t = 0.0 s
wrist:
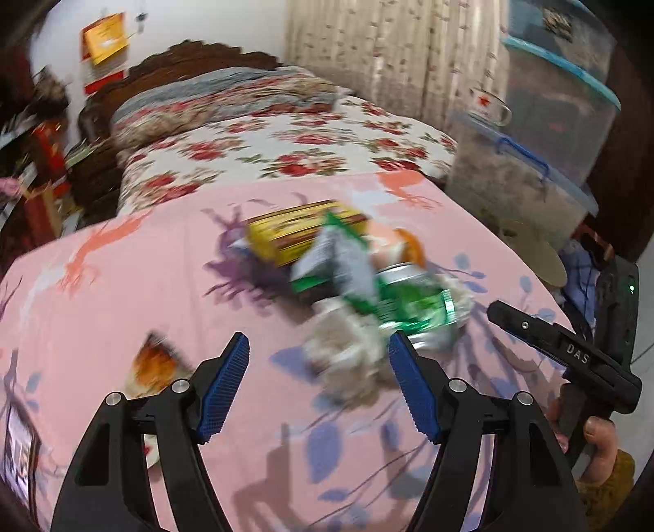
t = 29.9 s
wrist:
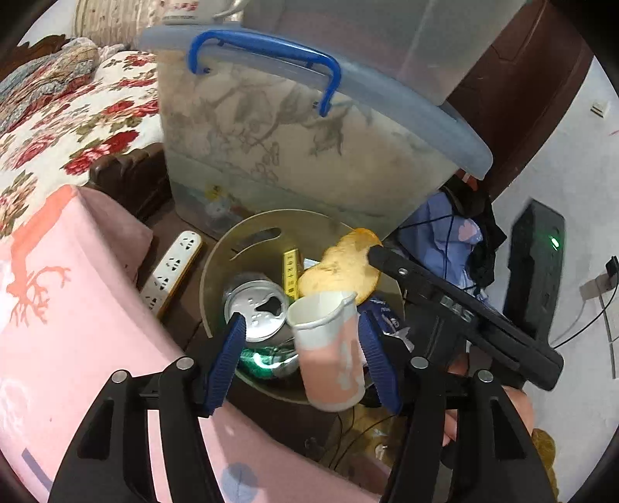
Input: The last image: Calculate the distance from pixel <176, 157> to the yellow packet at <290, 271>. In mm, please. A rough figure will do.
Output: 260
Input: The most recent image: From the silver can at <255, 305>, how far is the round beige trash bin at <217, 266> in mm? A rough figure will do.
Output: 57
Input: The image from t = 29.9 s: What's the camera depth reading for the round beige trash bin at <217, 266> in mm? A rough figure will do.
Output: 215
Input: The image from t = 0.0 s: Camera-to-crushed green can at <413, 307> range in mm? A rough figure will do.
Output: 214
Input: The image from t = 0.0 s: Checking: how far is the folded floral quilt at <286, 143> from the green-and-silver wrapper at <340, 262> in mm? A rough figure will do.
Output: 794
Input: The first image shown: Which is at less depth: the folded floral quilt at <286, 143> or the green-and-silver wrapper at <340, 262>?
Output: green-and-silver wrapper
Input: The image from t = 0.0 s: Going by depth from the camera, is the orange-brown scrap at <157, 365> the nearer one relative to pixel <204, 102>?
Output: yes
